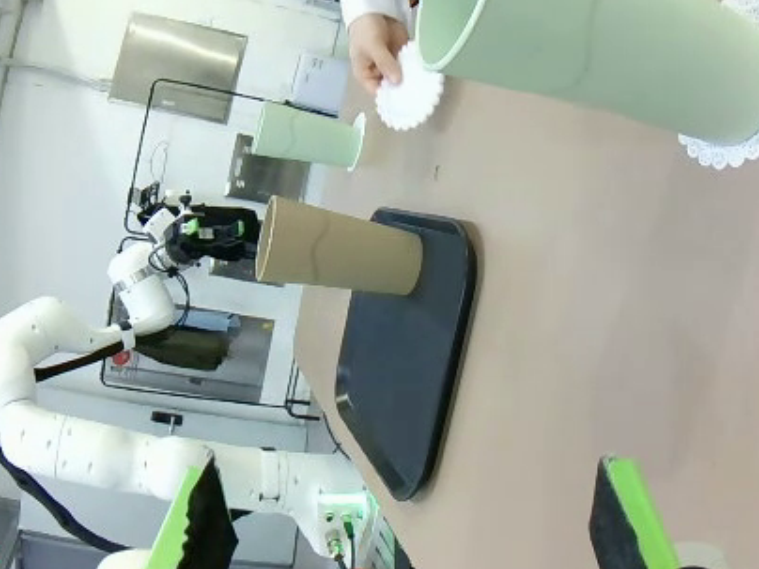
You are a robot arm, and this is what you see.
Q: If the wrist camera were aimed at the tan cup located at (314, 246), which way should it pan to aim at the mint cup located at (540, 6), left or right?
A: right
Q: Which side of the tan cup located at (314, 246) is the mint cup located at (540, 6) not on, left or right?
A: left
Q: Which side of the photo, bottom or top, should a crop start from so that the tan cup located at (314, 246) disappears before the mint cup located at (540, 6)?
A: bottom
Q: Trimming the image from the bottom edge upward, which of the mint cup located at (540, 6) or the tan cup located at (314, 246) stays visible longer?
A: the mint cup
